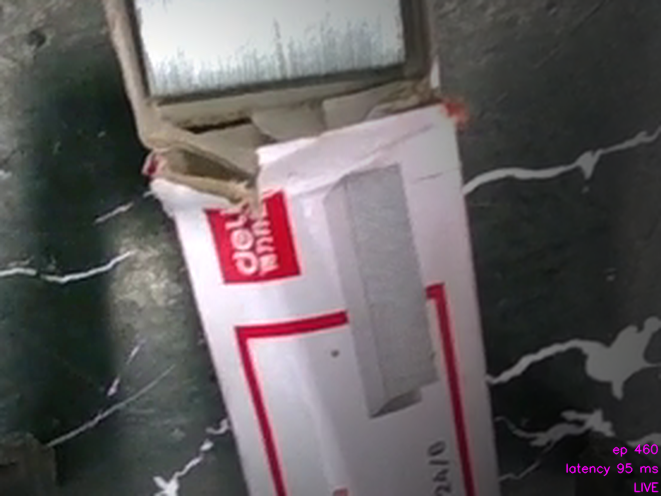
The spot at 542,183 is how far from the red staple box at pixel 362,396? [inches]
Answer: 1.6
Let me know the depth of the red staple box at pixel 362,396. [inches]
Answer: 4.8
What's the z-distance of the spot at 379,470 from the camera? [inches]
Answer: 4.8
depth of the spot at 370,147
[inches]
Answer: 4.6
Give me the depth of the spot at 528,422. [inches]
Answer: 5.9
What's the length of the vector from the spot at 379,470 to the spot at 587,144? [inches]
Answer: 2.0
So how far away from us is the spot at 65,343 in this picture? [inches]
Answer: 5.8
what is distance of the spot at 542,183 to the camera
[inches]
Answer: 5.5
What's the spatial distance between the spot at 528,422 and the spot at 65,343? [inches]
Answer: 2.6
